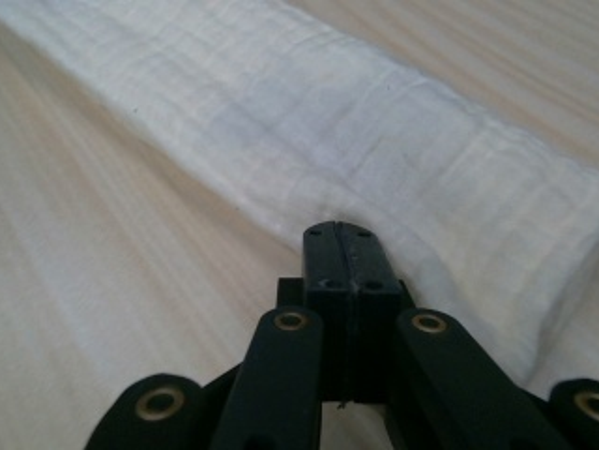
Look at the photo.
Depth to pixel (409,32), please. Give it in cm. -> 15.2 cm
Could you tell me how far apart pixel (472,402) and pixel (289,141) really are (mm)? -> 83 mm
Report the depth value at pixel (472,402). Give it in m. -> 0.053 m
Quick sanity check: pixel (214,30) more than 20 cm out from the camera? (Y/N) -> N
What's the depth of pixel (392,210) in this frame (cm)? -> 9.6 cm
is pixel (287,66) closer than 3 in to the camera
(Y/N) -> N
